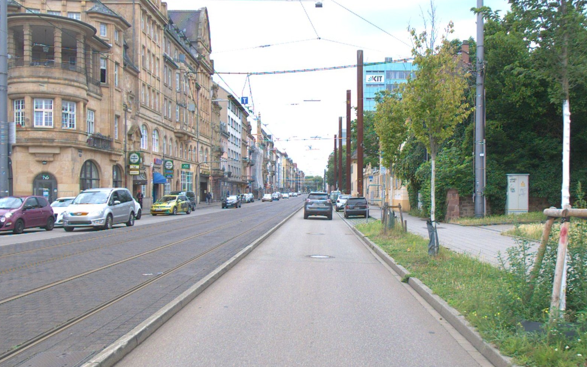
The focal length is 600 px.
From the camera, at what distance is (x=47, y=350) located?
562 cm

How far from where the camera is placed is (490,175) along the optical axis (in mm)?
29772

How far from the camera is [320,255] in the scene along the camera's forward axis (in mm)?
15692

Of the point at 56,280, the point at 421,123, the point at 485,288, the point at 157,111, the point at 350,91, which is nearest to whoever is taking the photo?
the point at 485,288

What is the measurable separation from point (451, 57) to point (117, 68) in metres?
40.3

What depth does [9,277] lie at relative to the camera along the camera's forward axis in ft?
34.6

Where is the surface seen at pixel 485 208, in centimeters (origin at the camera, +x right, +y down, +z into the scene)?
(954, 119, 2957)

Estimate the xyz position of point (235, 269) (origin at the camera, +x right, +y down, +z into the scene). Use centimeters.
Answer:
(-119, 169, 1235)

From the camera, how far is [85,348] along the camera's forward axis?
564 centimetres

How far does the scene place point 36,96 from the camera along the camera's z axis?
129 feet

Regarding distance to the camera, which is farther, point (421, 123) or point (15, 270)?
point (421, 123)

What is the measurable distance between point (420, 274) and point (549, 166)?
845 inches

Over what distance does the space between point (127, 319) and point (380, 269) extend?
7.21m

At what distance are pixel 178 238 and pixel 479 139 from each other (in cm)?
1680

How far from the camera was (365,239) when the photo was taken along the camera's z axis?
2204cm

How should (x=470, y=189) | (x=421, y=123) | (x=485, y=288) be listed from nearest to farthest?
(x=485, y=288), (x=421, y=123), (x=470, y=189)

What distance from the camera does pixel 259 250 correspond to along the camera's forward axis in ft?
54.5

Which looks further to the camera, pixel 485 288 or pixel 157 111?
pixel 157 111

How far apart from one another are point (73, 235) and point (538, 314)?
19755 mm

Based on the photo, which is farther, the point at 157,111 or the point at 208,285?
the point at 157,111

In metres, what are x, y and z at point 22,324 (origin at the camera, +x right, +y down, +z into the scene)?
(-2.98, 1.48, 6.69)

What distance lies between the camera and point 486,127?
3058 cm

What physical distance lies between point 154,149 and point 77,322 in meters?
57.4
